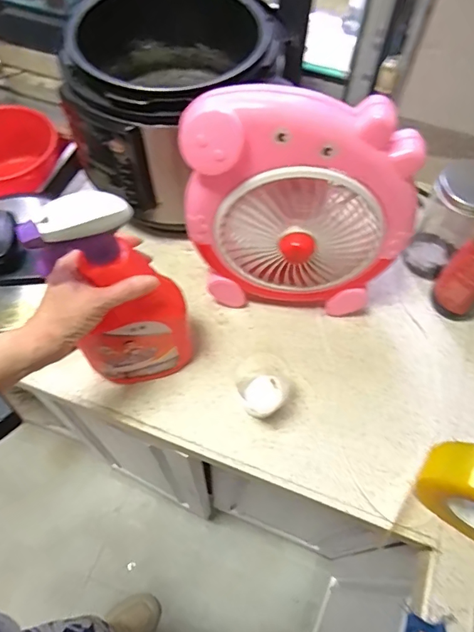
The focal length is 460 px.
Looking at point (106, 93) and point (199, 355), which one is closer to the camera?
point (106, 93)

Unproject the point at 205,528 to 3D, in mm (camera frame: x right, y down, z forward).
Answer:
(-88, 591, 1281)

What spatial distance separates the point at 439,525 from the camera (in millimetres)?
510

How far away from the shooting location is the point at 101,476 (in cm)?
134.1

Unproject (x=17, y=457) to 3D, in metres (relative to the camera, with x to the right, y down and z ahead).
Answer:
(-0.641, 0.413, 1.344)

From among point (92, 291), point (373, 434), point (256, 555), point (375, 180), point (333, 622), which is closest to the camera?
point (92, 291)

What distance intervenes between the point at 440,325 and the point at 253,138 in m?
0.391

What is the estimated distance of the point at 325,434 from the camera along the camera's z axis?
0.556 metres

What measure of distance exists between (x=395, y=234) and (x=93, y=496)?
1.174 m

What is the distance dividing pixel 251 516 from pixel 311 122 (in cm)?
95.3

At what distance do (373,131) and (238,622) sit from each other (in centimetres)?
120.7

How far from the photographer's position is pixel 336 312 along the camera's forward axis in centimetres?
62.8

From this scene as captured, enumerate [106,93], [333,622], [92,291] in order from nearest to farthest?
[92,291] < [106,93] < [333,622]

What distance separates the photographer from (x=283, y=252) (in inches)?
20.15

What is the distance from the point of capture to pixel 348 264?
21.60 inches

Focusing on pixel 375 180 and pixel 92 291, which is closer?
pixel 92 291

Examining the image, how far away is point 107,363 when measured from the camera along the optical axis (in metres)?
0.532

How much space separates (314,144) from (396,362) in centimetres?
31.7

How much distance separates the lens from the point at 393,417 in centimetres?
56.9

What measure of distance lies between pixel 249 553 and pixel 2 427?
42.94 inches

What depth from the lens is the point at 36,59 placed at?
866 mm

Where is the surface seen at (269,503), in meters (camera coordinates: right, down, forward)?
(0.075, 0.438, 1.072)
